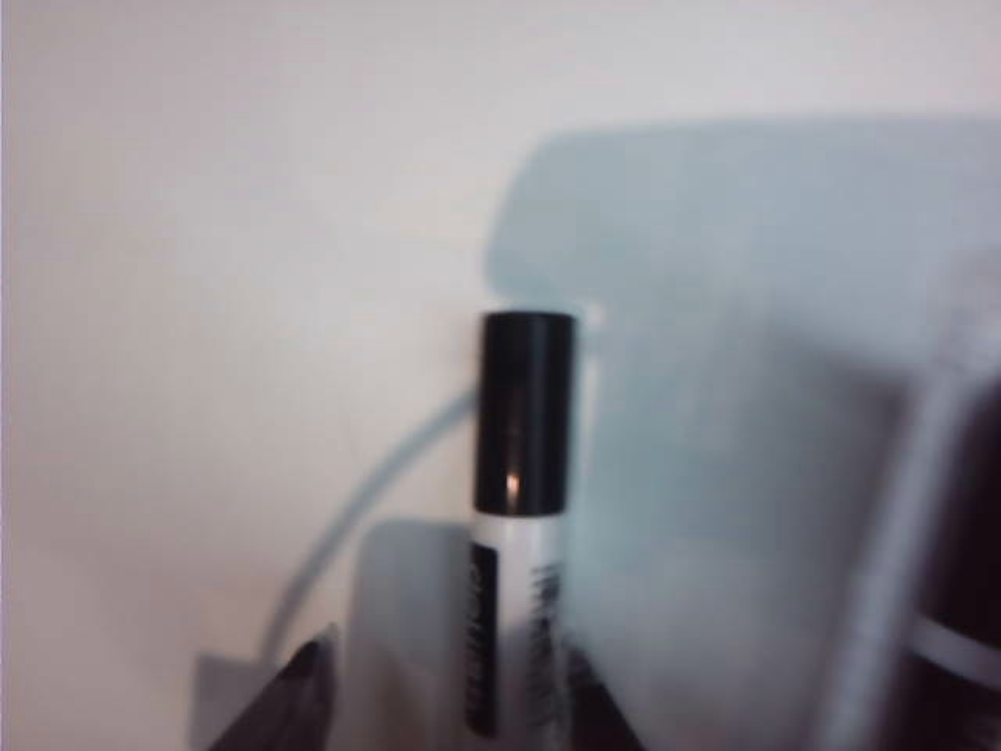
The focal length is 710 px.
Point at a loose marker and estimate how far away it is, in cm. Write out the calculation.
Position in the image: (521, 470)
Opposite edges: (470, 530), (561, 532)
Size in the image = sqrt((561 - 470)^2 + (532 - 530)^2) = 91 px
Actual size: about 1.4 cm
Depth = focal length * actual size / size in the image = 710 * 1.4 / 91 = 10.9 cm
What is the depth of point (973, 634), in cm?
10.4
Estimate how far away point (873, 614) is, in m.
0.108
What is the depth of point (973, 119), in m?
0.105
